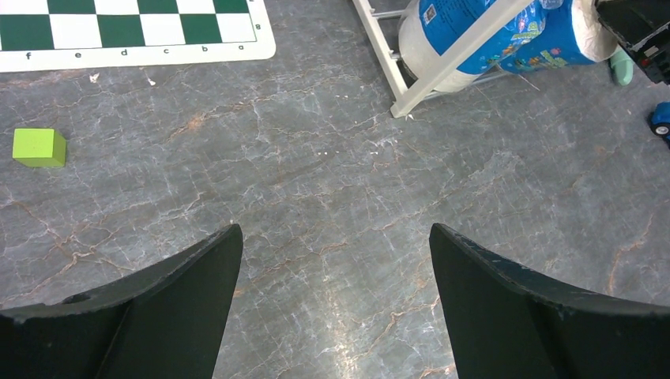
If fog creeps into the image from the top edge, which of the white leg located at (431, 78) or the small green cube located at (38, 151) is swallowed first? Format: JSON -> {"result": "the white leg"}
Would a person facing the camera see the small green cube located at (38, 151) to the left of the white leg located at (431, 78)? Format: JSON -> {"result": "no"}
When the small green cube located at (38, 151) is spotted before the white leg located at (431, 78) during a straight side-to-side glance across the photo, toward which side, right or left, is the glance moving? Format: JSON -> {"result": "right"}
